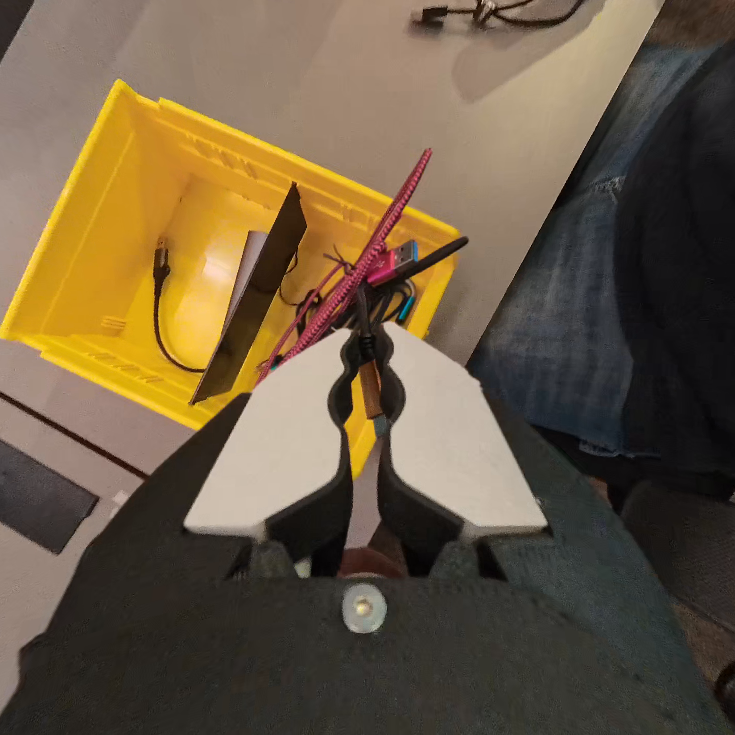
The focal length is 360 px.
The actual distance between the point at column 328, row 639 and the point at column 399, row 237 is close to 29 cm.
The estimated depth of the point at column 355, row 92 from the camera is 36 cm.
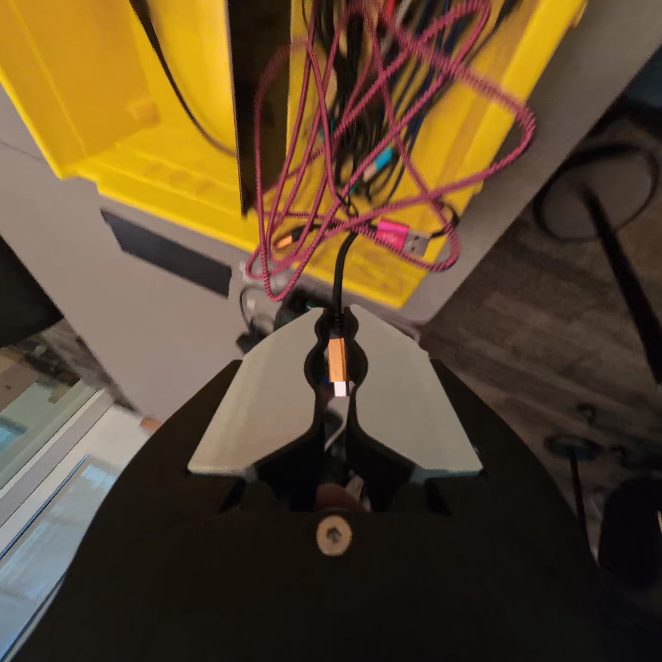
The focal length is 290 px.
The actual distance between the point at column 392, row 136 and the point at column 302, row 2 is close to 10 cm.
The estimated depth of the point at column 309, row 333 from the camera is 11 cm.
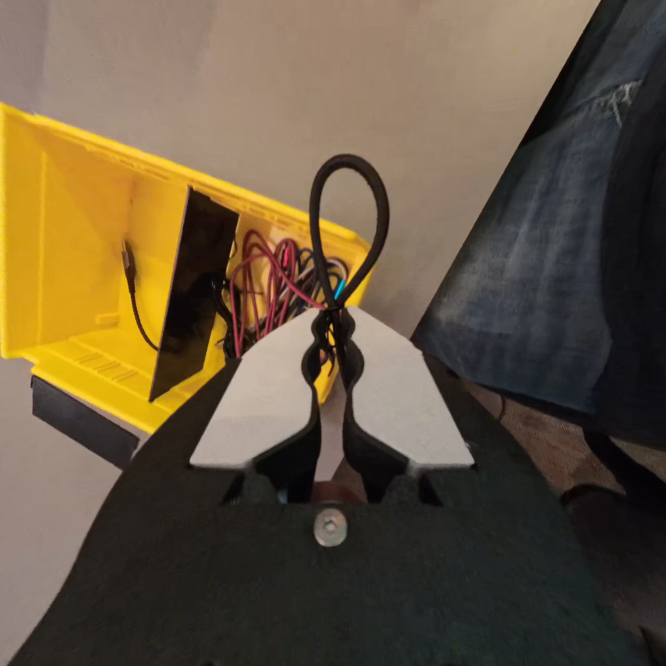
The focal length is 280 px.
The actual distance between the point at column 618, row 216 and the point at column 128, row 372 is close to 45 cm.
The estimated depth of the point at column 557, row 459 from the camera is 94 cm.
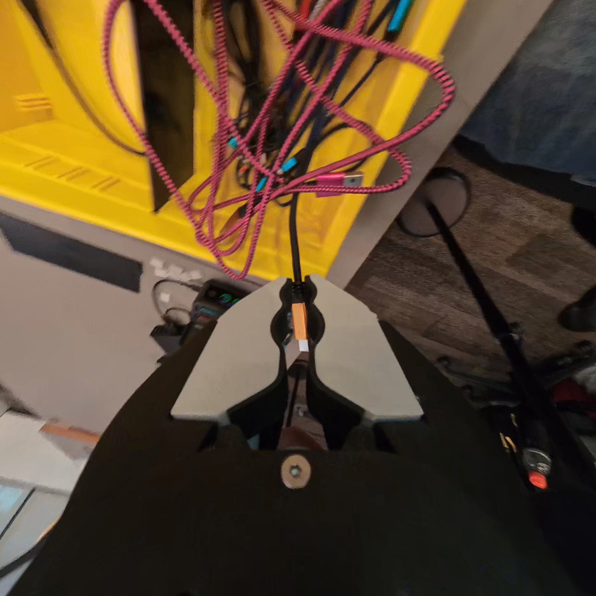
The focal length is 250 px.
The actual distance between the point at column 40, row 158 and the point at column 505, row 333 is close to 67 cm.
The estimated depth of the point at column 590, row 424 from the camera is 104 cm.
